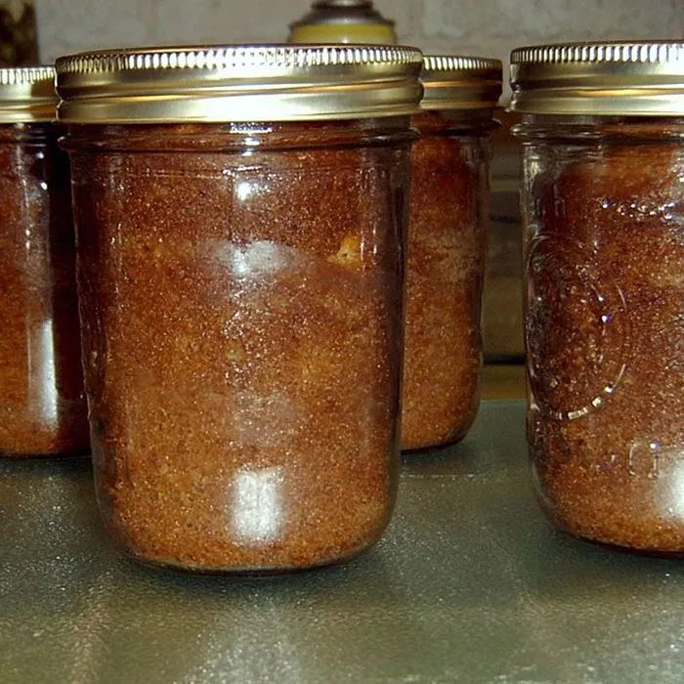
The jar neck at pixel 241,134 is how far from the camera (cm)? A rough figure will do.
around 47 cm

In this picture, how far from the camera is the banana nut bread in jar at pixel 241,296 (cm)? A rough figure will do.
around 49 cm

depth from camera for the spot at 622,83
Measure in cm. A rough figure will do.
around 49 cm

